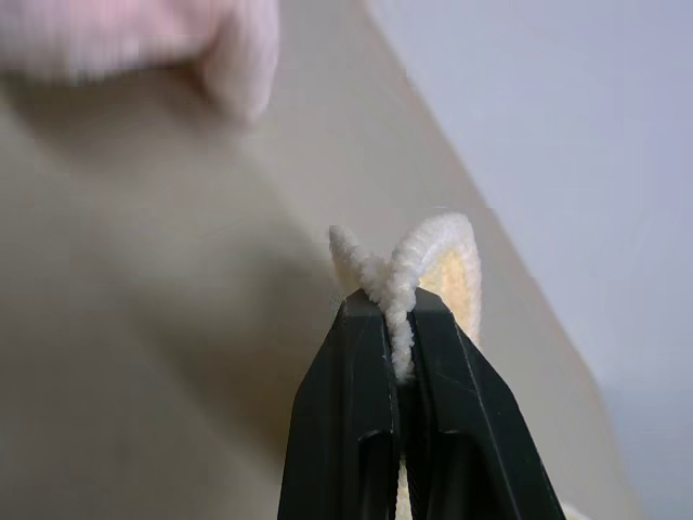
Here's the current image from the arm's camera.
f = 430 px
Question: At what distance from the camera does point (224,163) appear?
Answer: 18.3 cm

Question: At what distance from the camera does point (373,296) appear?
Answer: 8.0 cm

Question: At what distance from the camera does point (406,300) appear?
Answer: 7.7 cm

Question: At what distance from the camera does point (292,419) appear?
Answer: 6.2 cm

Question: At what distance from the camera does point (427,465) appear?
Answer: 6.3 cm

Question: At what distance from the camera does point (444,399) appear?
Answer: 6.2 cm

Question: distance camera point (447,384)
Answer: 6.4 cm

